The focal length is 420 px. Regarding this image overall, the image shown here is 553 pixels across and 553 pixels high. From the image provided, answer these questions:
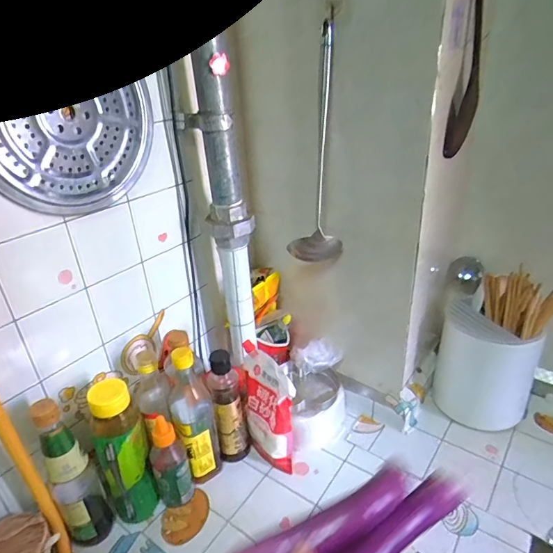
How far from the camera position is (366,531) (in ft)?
1.308

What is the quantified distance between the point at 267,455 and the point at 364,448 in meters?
0.178

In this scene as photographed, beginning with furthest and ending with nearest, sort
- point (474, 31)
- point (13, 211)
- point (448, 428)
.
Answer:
point (448, 428)
point (474, 31)
point (13, 211)

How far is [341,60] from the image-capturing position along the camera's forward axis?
0.618 meters

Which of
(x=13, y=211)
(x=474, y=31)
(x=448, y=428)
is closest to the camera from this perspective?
(x=13, y=211)

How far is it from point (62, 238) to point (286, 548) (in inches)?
17.96

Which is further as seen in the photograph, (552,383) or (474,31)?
(552,383)

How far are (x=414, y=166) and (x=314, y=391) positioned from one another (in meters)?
0.455

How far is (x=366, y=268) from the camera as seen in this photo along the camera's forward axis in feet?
2.438

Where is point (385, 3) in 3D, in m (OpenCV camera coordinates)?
(0.140, -0.352, 0.549)

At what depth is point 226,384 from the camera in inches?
26.54

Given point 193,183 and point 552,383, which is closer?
point 193,183

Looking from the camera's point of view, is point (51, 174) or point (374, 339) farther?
point (374, 339)

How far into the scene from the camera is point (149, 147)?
63.3 cm

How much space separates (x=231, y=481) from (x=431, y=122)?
64.8 cm

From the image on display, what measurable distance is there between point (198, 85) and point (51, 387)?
47.7 centimetres

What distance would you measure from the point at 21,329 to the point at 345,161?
0.528 m

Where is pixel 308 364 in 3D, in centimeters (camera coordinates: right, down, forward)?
(6.1, 16.7, 79.1)

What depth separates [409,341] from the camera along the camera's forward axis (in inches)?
28.63

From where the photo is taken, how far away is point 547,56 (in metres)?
0.725

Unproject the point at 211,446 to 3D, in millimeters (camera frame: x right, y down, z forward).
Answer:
(-107, 280, 679)

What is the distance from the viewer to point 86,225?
57.8 centimetres

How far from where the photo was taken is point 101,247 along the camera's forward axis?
0.605 metres
